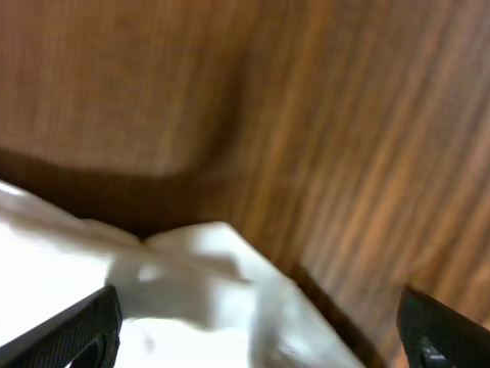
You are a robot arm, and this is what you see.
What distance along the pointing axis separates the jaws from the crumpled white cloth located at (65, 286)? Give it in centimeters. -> 0.6cm
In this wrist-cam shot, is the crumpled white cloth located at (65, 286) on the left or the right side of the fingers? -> left
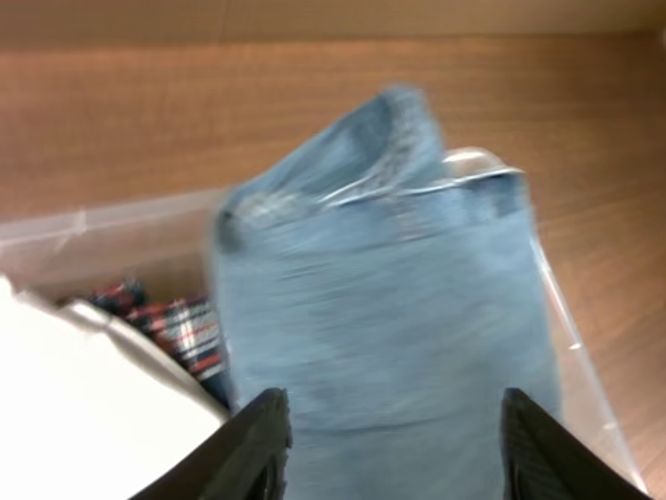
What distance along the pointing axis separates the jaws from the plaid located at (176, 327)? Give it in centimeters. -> 11.6cm
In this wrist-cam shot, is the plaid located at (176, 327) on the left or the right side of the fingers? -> left
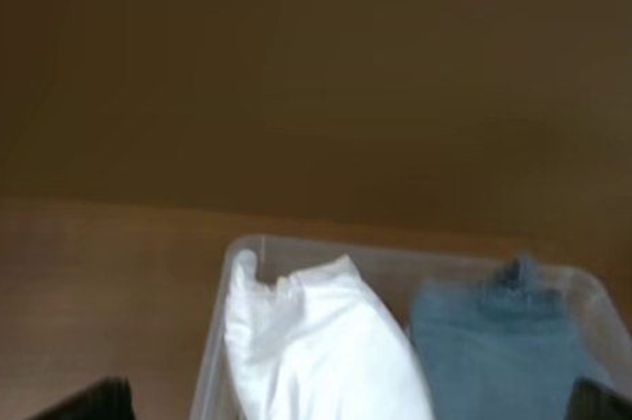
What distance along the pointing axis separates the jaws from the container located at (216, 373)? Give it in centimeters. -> 18.9cm
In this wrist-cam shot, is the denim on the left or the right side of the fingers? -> right
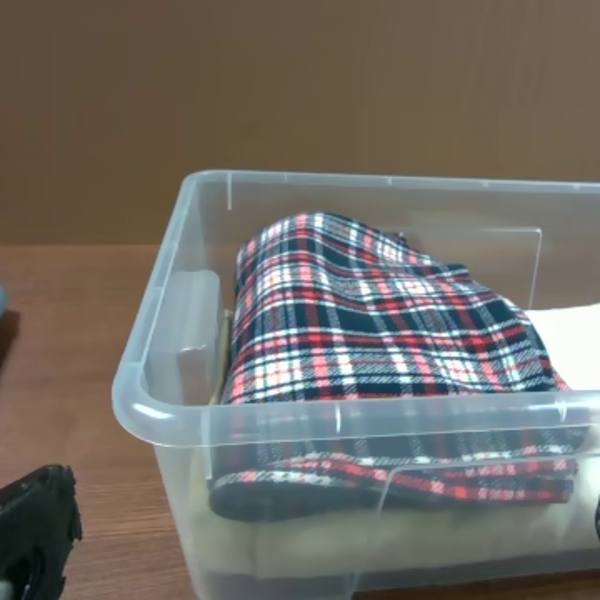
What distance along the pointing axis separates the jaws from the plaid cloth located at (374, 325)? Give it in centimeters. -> 17.9cm
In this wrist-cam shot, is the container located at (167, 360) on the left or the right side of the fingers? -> left
